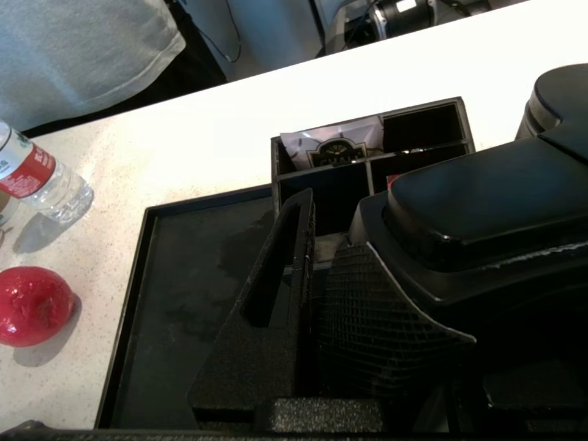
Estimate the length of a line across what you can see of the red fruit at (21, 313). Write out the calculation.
Real span ≈ 7.7 cm
Endpoints: (9, 345), (40, 268)
Span in pixels = sqrt((40 - 9)^2 + (345 - 268)^2) = 83 px
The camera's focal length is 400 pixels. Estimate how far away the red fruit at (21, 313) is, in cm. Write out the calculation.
Depth = focal length * real span / span in pixels = 400 * 7.7 / 83 = 37.1 cm
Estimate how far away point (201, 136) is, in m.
0.53
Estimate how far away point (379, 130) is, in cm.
34.5
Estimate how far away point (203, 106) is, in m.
0.56
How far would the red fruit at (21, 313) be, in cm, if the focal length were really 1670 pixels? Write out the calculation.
Depth = focal length * real span / span in pixels = 1670 * 7.7 / 83 = 154.9 cm
